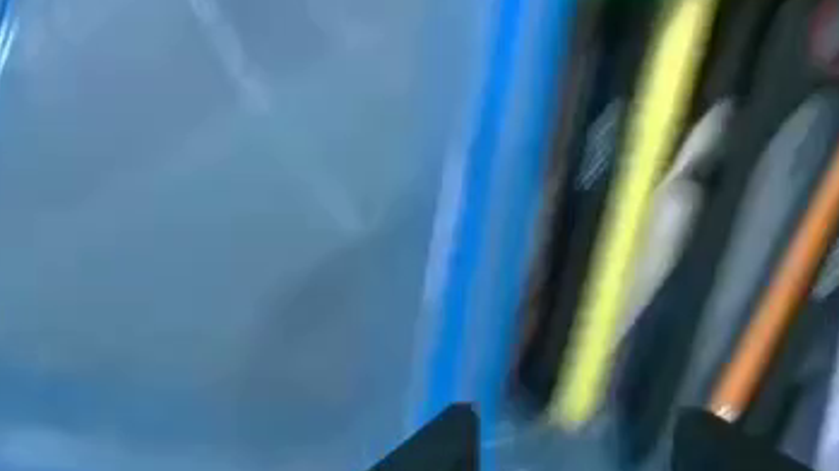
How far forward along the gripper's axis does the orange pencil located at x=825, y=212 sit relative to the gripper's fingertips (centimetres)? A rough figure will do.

13 cm more.

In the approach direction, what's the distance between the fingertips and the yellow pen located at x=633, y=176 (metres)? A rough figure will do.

It's 0.12 m.

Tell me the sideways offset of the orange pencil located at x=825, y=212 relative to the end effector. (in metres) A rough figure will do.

Should be 0.09 m right.

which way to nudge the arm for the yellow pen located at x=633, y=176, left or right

Right, judging by the image.

